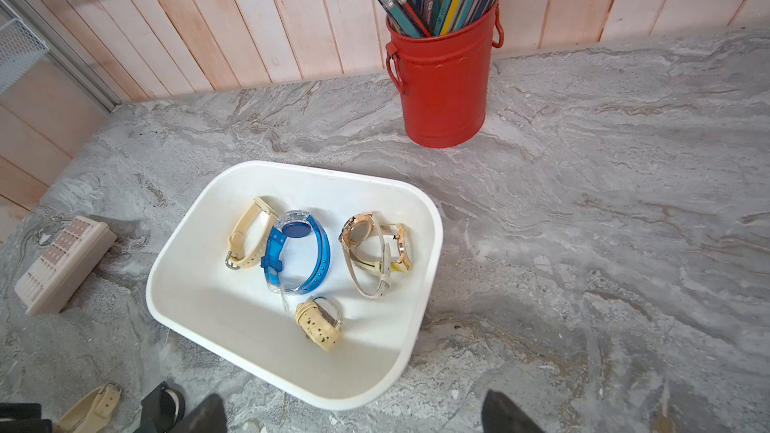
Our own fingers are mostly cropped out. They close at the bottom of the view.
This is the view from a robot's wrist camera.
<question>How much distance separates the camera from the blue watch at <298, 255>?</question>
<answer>Roughly 32.3 cm</answer>
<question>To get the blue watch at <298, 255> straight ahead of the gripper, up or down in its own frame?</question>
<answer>Down</answer>
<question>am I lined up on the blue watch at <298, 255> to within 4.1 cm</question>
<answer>No</answer>
